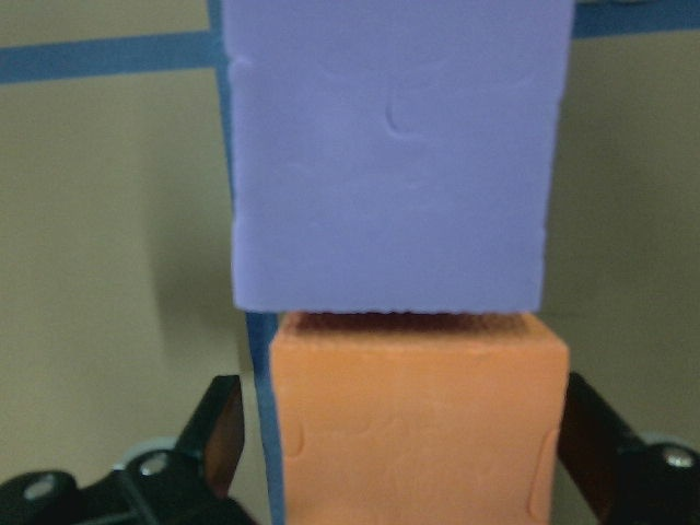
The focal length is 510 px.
how far away is the spot at (x=225, y=129) from the camera in this shot
Give it in inches. Round it. Answer: 6
I'm trying to figure out if the spot at (x=405, y=493) or the spot at (x=634, y=128) is closer to the camera. Which? Answer: spot at (x=405, y=493)
Judging by depth only, is the spot at (x=214, y=118) nearer to the viewer than the spot at (x=358, y=342)? Yes or no? Answer: No
The spot at (x=648, y=170) vs the spot at (x=563, y=388), which is nearer the lens? Answer: spot at (x=563, y=388)
What's the distance between the spot at (x=405, y=493) and the spot at (x=214, y=118), in inches? Round it. Answer: 4
